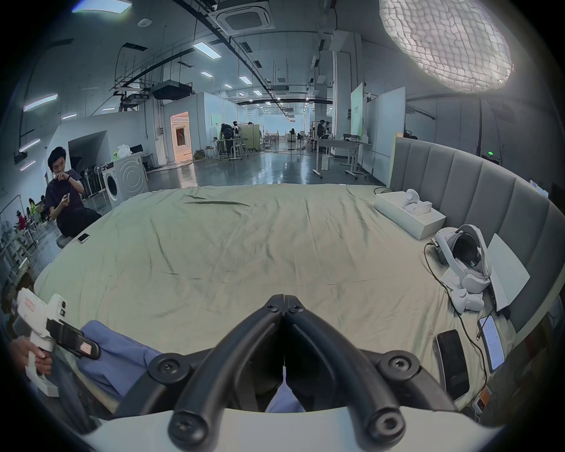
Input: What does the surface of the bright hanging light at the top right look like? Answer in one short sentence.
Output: It has a net-like pattern of many small glowing cells.
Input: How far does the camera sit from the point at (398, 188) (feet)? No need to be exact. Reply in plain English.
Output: Its depth is about 3 ft.
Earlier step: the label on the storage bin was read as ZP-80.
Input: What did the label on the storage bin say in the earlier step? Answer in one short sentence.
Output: The storage bin's label said ZP-80.
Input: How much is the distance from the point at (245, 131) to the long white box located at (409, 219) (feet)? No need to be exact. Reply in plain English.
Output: approx 22 ft
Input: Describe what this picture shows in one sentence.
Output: A dark gripper points over a bed with a pale green sheet in a large indoor workspace, with a VR headset and phones on the right and a seated person on the left.
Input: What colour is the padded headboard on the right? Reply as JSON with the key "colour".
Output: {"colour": "grey"}
